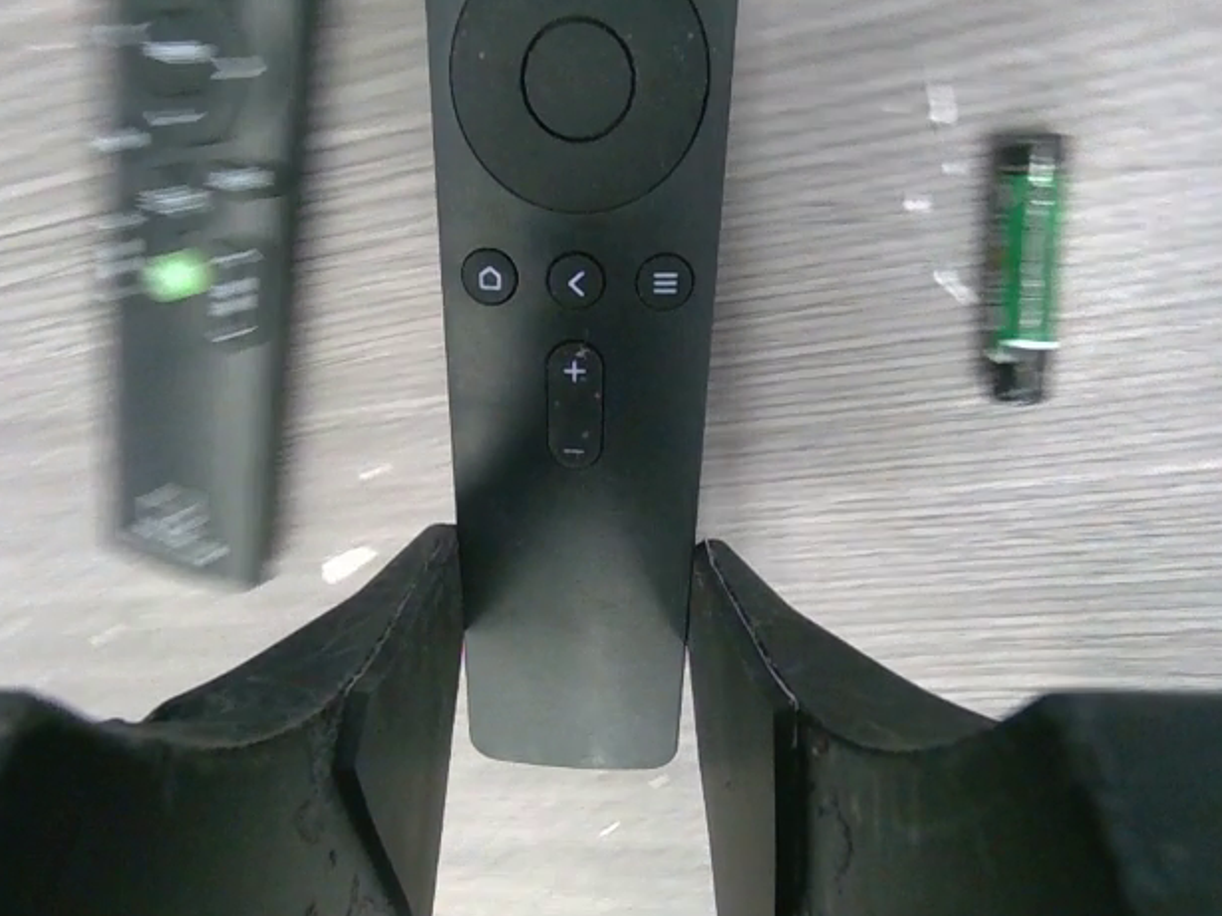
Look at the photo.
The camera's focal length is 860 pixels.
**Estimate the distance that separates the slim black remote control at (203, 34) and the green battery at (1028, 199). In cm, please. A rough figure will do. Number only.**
14

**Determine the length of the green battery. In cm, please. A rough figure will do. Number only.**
4

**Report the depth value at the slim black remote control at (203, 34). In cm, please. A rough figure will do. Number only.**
14

